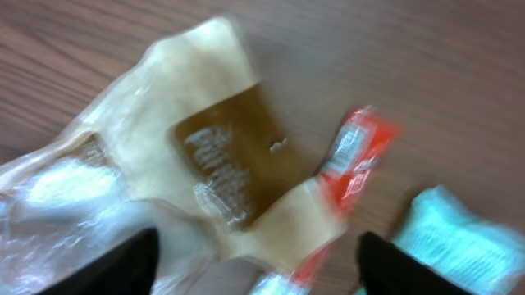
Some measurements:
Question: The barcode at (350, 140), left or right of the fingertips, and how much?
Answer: Right 6.0 cm.

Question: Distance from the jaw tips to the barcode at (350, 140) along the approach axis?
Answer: 9.2 cm.

